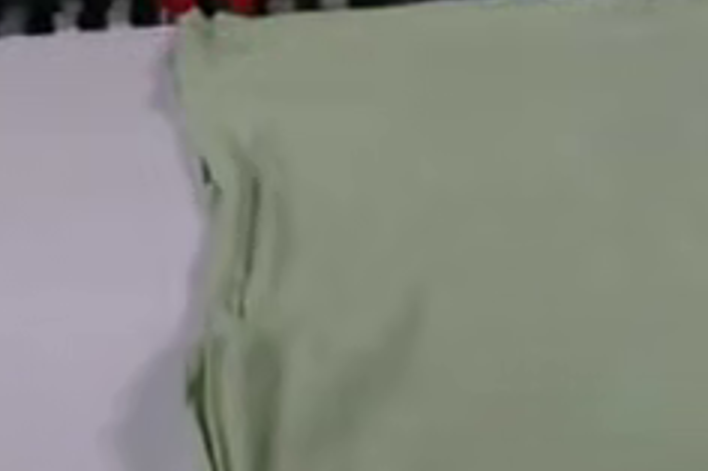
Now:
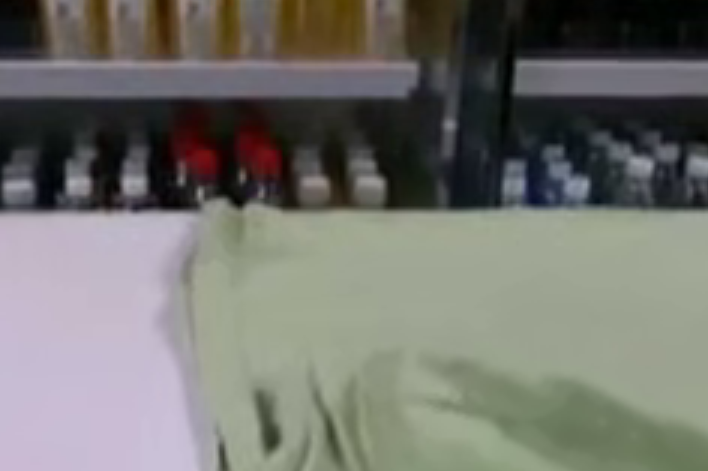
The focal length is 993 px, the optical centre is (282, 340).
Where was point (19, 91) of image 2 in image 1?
out of view
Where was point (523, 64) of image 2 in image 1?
out of view
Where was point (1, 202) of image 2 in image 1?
out of view
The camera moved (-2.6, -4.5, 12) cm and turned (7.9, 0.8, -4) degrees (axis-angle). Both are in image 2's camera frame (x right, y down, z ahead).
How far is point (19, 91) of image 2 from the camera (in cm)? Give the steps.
Same point in image 1: out of view, so can't triangulate
Estimated depth ≈ 112.0 cm
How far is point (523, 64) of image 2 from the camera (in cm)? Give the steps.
Same point in image 1: out of view, so can't triangulate
Estimated depth ≈ 115.3 cm
